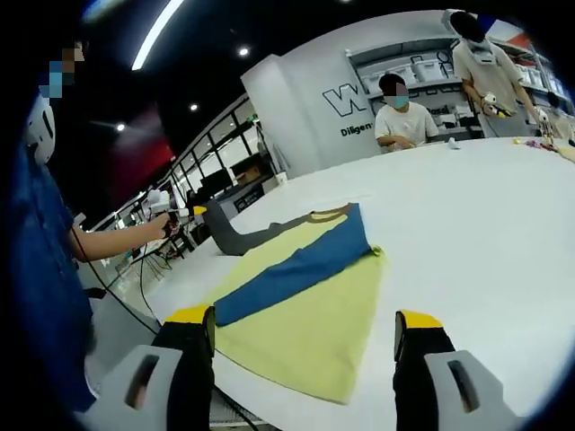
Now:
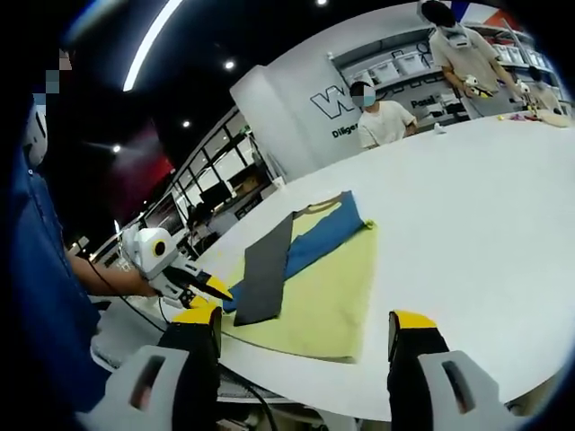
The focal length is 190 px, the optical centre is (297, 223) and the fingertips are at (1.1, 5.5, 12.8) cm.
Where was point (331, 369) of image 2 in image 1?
[323, 408]
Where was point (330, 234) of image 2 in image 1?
[332, 254]
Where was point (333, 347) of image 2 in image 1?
[326, 386]
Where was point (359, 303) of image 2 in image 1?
[356, 344]
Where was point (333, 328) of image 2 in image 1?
[328, 365]
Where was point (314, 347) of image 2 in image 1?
[307, 382]
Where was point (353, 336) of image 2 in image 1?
[347, 379]
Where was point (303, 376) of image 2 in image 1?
[295, 408]
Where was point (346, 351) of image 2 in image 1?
[339, 395]
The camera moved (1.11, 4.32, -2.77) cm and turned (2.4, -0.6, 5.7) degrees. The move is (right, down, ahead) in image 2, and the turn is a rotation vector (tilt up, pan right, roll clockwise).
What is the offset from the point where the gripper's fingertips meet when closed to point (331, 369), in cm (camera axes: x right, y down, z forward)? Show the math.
In image 1: (323, 408)
Lens distortion: too large to triangulate
Depth by eye ≈ 13.7 cm
Right of the camera ≈ 3.3 cm
Down from the camera ≈ 13.7 cm
From the fingertips = (right, down, depth) − fingertips = (3.3, 13.7, 13.7) − (1.1, 5.5, 12.8) = (2.2, 8.2, 0.9) cm
Between the fingers? no
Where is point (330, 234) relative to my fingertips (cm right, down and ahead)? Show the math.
In image 1: (332, 254)
Lens distortion: small
With the camera's turn undone = (332, 254) rotated by (-2.4, 0.6, -5.7) degrees = (338, 259)
Disparity in y = 259 − 234 = 25 px
Pixels from centre = 259 − 223 = 36 px
Depth = (focal length × move down − pixels from centre × move ahead) / disparity = (190 × 4.32 − 36 × (-2.77)) / 25 = (820.8 − (-99.72)) / 25 = 920.52 / 25 = 36.8 cm
Right of the camera = (x − centre x) × depth / focal length = (330 − 297) × 36.8 / 190 = 6.4 cm
Down from the camera = (y − centre y) × depth / focal length = (234 − 223) × 36.8 / 190 = 2.1 cm
From the fingertips = (right, down, depth) − fingertips = (6.4, 2.1, 36.8) − (1.1, 5.5, 12.8) = (5.3, -3.4, 24.0) cm
Between the fingers? no
